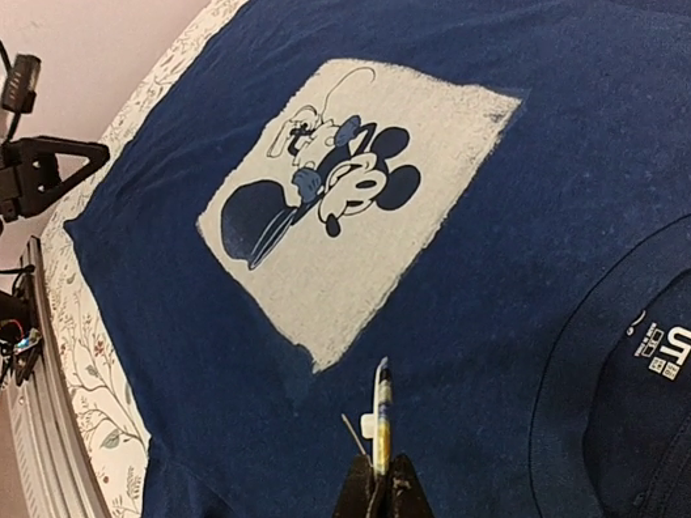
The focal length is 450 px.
**the depth at the spot at pixel 437,200?**
Roughly 219 mm.

**What's the z-distance of the spot at pixel 262,352 from the camera?**
Roughly 243 mm.

**Which one is more in the foreground, the spot at pixel 179,138 or the spot at pixel 360,448?**
The spot at pixel 360,448.

**Range to the spot at pixel 49,266?**
Roughly 527 mm.

